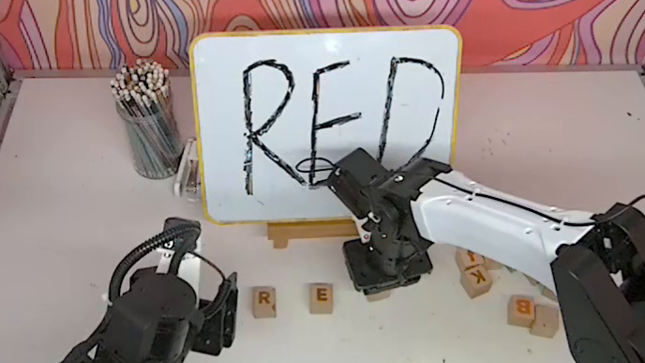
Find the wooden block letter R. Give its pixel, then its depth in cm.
(264, 302), 91.8 cm
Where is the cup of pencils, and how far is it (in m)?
(142, 93), 0.947 m
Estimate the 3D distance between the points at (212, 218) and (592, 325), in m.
0.568
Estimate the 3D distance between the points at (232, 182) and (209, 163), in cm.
4.2
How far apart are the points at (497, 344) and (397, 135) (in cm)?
30.7
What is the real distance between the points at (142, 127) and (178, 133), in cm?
8.3
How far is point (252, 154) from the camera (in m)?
0.926
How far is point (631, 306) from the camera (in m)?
0.547
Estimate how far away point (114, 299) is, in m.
0.582
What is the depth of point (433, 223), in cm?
67.0
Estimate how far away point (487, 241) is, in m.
0.616
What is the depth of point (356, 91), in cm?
89.1
